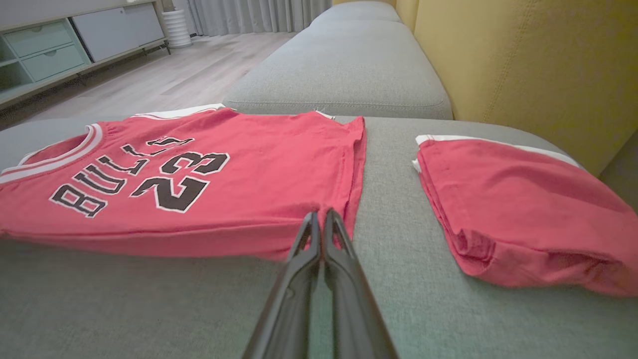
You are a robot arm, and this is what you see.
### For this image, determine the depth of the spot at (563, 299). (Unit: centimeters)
Estimated at 16.2 cm.

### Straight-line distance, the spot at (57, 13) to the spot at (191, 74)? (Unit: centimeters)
About 113.6 cm.

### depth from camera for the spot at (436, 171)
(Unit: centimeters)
Roughly 23.1 cm from the viewpoint.

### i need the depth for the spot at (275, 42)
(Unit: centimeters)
The spot at (275, 42) sits about 271.9 cm away.

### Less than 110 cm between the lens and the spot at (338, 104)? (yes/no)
Yes

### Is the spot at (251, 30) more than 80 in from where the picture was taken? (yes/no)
Yes

